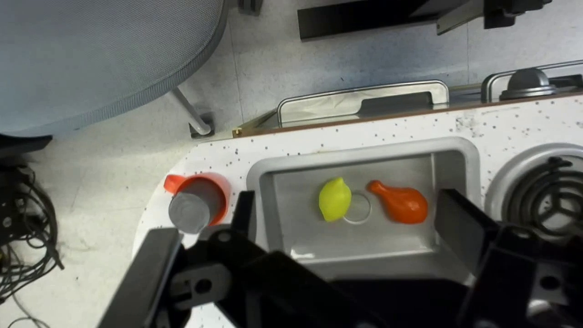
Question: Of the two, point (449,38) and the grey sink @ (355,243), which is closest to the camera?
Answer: the grey sink @ (355,243)

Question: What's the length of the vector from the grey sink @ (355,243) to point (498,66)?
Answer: 68.4 cm

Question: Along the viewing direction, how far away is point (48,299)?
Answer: 108.4 cm

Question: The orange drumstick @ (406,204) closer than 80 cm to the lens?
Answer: yes

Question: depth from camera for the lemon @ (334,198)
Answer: 39.7 cm

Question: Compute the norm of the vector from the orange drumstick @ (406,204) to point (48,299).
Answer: 121.4 cm

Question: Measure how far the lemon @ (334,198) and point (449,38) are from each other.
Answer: 66.2 cm

